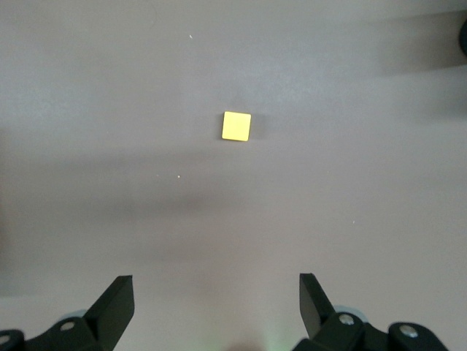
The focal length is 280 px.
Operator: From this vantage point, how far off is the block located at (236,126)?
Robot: 535 mm
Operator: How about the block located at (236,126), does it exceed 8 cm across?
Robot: no
